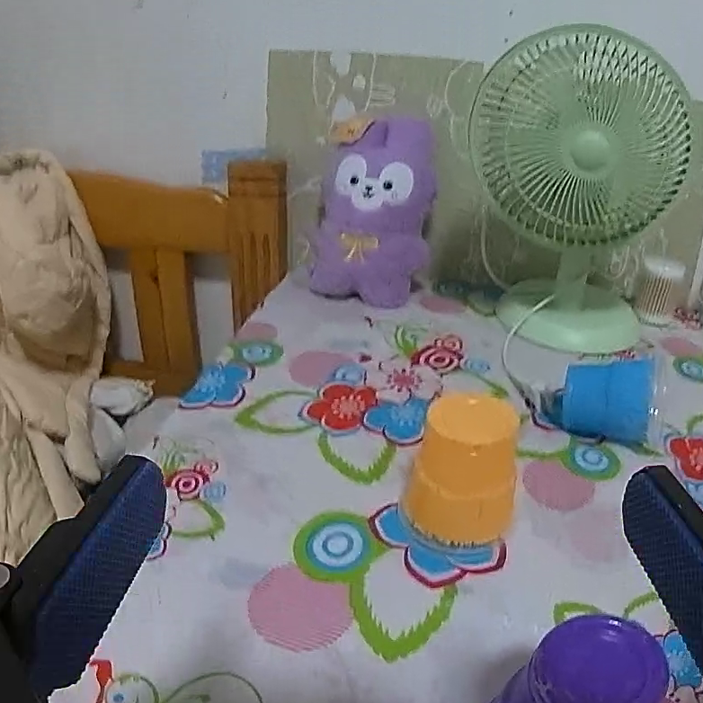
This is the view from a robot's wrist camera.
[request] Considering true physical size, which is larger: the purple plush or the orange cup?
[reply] the purple plush
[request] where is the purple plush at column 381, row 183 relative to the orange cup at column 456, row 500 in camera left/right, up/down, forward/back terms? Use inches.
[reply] 1.8 inches to the left, 9.6 inches up and 12.6 inches forward
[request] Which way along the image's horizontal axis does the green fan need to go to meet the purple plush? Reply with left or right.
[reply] left
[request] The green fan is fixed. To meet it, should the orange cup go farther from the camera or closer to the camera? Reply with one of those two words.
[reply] farther
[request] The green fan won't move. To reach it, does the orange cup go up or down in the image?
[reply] up
